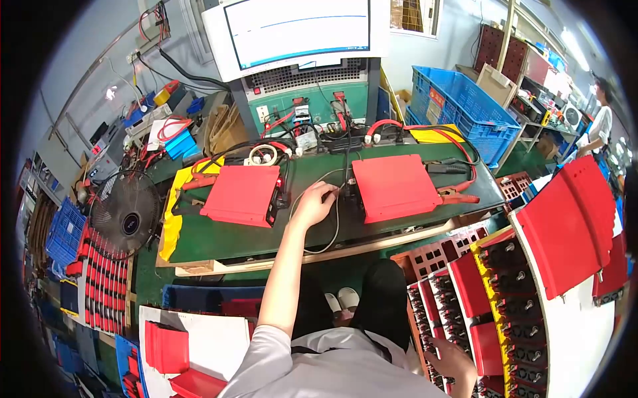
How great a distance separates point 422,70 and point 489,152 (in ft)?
1.875

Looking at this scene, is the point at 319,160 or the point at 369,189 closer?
the point at 369,189

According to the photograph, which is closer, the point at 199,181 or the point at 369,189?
the point at 369,189

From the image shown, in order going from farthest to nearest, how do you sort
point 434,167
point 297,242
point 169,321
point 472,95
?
point 472,95
point 169,321
point 434,167
point 297,242

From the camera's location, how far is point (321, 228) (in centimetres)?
50.1

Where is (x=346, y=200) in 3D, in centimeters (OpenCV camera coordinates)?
(4.9, -3.1, 51.3)

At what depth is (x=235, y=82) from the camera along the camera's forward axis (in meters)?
0.572

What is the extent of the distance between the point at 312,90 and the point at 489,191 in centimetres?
73.9

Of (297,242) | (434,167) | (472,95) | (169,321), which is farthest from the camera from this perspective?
(472,95)

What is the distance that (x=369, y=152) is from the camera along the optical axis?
0.628 meters

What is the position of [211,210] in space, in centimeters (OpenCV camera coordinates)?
(-30.8, -0.6, 48.0)

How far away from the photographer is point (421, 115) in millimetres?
967

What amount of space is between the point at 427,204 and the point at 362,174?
17.9cm

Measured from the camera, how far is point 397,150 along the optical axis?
2.088 feet

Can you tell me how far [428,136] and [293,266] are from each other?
2.162 feet

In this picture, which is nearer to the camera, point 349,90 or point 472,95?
point 349,90

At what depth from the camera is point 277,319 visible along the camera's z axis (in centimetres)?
37.3

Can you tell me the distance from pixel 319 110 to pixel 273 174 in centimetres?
42.9

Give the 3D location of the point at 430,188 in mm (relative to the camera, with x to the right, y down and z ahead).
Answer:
(261, -62, 471)

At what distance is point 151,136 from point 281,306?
46.34 inches

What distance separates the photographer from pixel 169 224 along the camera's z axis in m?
0.534

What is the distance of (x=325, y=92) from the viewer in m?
0.695

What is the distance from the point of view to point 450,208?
0.527 meters
